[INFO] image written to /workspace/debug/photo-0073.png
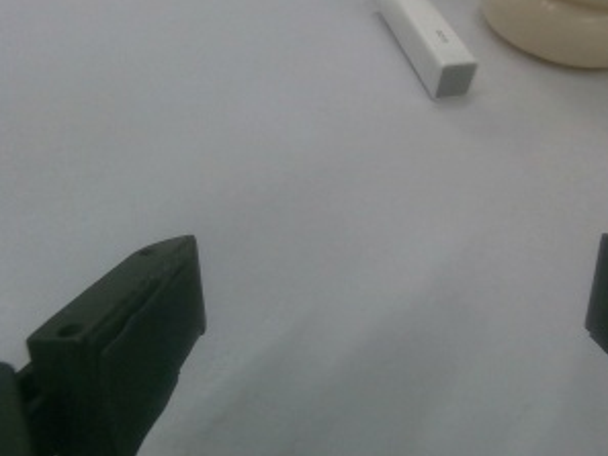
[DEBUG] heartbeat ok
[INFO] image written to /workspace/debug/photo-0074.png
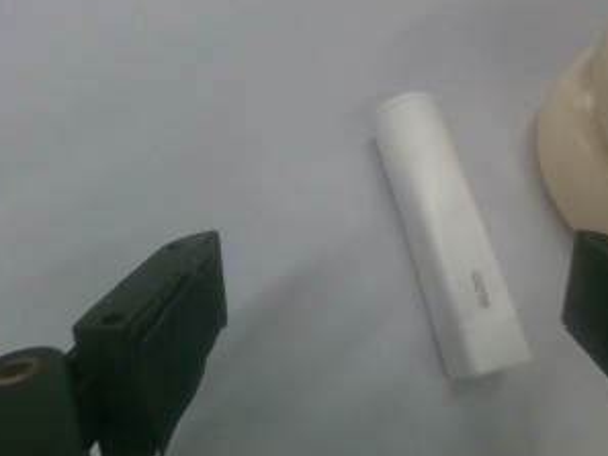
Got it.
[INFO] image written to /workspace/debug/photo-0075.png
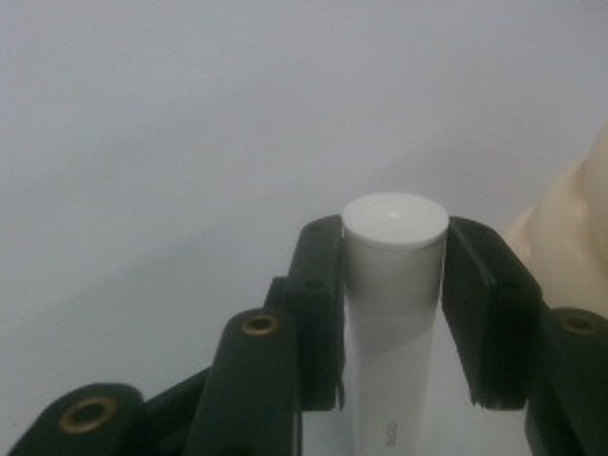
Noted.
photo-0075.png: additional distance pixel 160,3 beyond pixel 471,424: 0.101 m
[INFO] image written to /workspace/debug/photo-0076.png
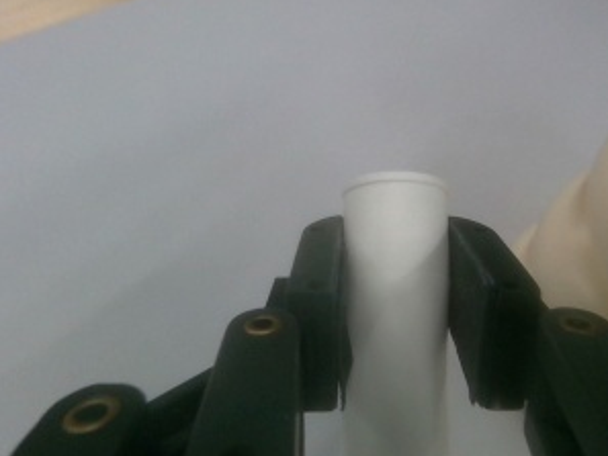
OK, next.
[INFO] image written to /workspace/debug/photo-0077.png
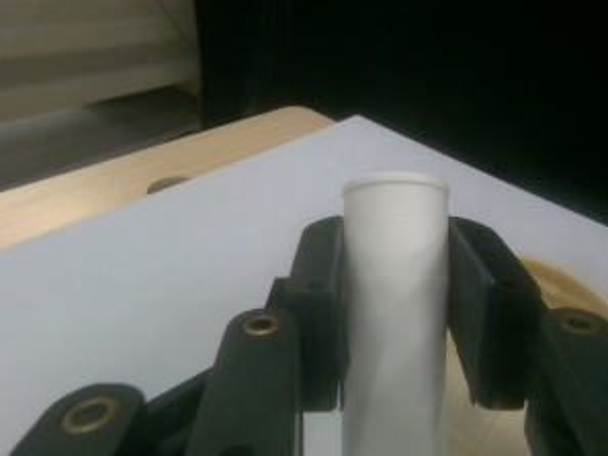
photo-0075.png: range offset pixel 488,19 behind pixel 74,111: 0.102 m
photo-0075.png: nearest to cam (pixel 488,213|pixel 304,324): Pixel 304,324
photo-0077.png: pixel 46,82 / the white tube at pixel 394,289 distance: 1.564 m
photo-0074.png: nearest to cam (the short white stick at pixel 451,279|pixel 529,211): The short white stick at pixel 451,279
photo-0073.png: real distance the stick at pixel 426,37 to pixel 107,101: 0.146 m
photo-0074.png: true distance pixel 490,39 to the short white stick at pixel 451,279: 0.126 m
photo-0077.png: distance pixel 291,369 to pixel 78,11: 1.570 m
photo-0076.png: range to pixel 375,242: 0.094 m
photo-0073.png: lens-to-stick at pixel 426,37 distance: 0.202 m
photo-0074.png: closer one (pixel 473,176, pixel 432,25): Pixel 473,176
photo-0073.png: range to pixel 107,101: 0.202 m
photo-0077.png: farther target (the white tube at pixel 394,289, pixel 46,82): Pixel 46,82
